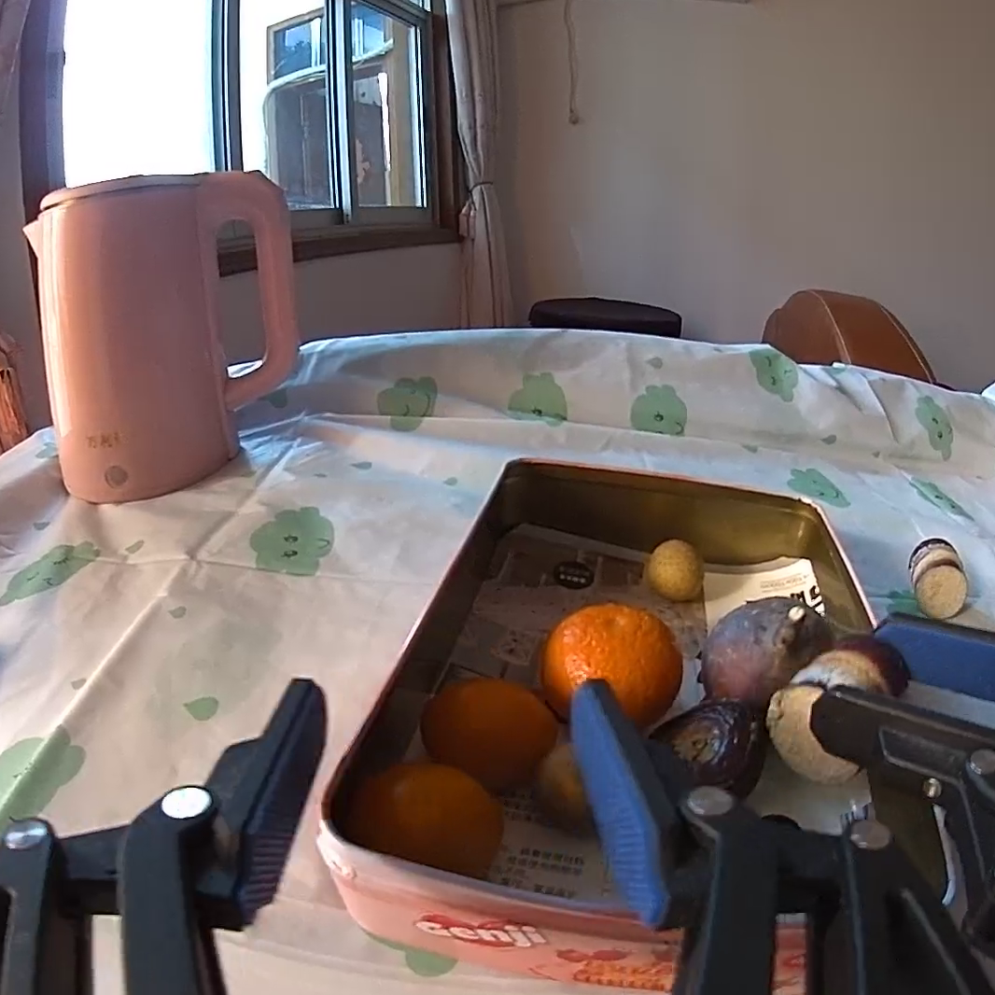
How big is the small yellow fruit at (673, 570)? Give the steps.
Physical size ~ 2.6 cm
Endpoints: (673, 539), (673, 600)
Apparent size = 600 - 539 = 61 px
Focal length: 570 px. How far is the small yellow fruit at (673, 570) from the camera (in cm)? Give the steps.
Depth = focal length * physical size / apparent size = 570 * 2.6 / 61 = 24.3 cm
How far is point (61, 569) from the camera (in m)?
0.27
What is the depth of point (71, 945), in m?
0.05
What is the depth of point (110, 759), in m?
0.16
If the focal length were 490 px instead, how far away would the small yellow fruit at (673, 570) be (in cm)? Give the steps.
Depth = focal length * physical size / apparent size = 490 * 2.6 / 61 = 20.9 cm
